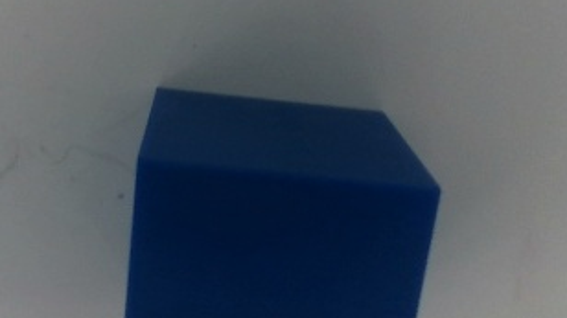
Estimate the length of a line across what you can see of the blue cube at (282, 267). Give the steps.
True size ≈ 4.9 cm
Edge pixels: (130, 255), (422, 279)
Apparent size = √((422 - 130)² + (279 - 255)²) = 293 px
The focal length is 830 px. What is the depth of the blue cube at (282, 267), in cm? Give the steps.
Depth = focal length · true size / apparent size = 830 · 4.9 / 293 = 13.9 cm
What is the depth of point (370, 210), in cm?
13.5
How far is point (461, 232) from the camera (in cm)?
19.0
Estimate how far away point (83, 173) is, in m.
0.19
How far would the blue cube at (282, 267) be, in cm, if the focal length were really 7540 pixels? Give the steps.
Depth = focal length · true size / apparent size = 7540 · 4.9 / 293 = 126.1 cm
